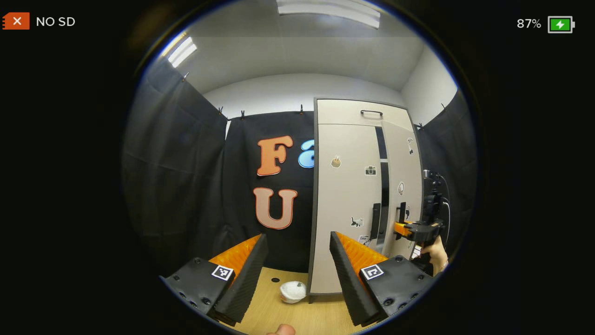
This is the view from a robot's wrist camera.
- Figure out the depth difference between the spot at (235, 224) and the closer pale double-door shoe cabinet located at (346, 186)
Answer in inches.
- around 22.1 inches
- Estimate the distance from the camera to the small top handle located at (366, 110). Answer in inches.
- around 20.6 inches
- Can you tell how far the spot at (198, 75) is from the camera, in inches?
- around 68.6 inches
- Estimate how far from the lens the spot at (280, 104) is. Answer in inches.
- around 74.8 inches
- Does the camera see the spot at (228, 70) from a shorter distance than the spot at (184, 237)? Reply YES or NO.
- NO
